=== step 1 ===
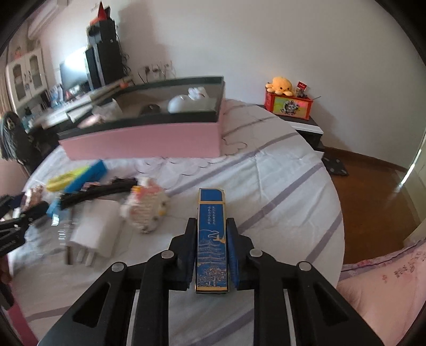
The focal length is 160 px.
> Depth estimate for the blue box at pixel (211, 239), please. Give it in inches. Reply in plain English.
Roughly 3.7 inches from the viewpoint.
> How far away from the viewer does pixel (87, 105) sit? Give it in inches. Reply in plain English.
It's 29.2 inches away.
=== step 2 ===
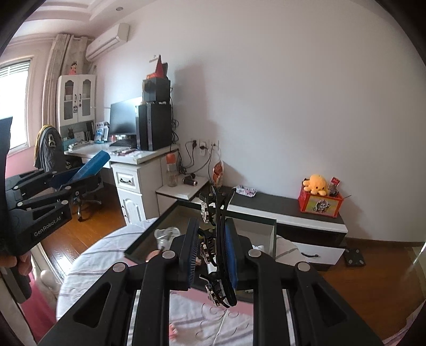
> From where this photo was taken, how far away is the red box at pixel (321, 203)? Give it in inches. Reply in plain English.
37.8 inches.
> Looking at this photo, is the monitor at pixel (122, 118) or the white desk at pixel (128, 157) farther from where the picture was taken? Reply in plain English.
It's the monitor.
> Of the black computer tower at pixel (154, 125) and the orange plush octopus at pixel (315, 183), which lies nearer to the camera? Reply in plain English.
the orange plush octopus
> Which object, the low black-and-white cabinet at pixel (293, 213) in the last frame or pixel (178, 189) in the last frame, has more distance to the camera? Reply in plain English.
I think pixel (178, 189) in the last frame.
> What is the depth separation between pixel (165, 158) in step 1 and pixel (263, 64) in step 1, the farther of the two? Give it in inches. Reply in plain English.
28.7 inches more distance.
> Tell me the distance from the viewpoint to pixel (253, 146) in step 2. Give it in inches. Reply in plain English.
Pixel (253, 146) in step 2 sits about 47.9 inches away.
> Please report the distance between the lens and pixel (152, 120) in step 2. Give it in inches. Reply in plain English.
42.7 inches from the camera.
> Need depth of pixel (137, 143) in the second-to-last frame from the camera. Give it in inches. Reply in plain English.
Approximately 7.3 inches.
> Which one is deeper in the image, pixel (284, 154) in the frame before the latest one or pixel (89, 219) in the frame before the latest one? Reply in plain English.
Pixel (284, 154) in the frame before the latest one is the more distant one.
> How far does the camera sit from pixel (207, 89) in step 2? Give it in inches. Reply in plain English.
Looks like 46.3 inches.
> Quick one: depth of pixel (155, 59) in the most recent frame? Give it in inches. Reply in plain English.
Its depth is about 38.4 inches.
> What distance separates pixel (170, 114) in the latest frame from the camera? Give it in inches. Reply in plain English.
Depth: 49.6 inches.
